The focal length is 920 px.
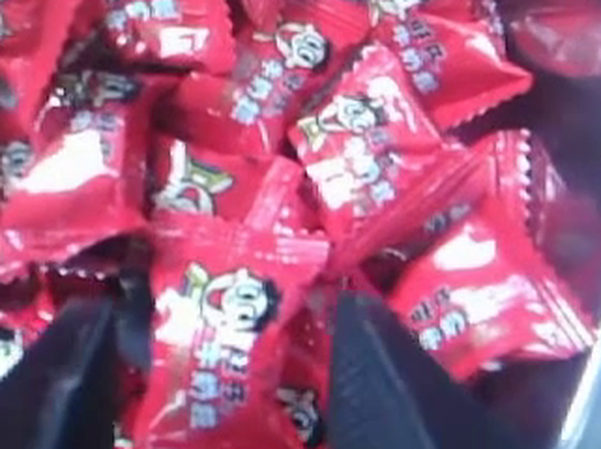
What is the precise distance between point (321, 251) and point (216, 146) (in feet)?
0.091

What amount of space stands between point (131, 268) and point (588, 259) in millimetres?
74

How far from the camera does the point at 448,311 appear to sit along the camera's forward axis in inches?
6.13

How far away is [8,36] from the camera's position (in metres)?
0.142

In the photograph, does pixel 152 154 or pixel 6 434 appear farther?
pixel 152 154

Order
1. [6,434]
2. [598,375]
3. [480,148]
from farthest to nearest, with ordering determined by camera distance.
[480,148] → [598,375] → [6,434]

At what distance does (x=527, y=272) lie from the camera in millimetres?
151

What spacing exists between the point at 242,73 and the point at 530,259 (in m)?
0.058

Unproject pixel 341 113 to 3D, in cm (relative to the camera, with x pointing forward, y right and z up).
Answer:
(16.5, 0.7, 2.0)

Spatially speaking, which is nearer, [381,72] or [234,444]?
[234,444]

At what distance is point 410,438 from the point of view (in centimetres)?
8.6

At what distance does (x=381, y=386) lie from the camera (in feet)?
0.312

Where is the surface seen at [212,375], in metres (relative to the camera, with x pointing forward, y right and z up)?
(0.144, -0.014, -0.023)

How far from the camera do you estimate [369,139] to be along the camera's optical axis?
0.158 metres

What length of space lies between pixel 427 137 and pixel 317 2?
38mm

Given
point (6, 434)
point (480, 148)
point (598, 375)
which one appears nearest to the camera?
point (6, 434)

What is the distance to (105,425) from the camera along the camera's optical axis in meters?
0.107

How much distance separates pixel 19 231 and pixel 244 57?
0.168ft

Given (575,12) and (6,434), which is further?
(575,12)

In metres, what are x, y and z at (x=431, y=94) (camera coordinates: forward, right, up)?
(0.171, 0.024, 0.024)

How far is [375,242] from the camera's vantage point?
156 mm

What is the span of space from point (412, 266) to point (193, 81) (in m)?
0.051

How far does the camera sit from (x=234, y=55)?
0.532 ft
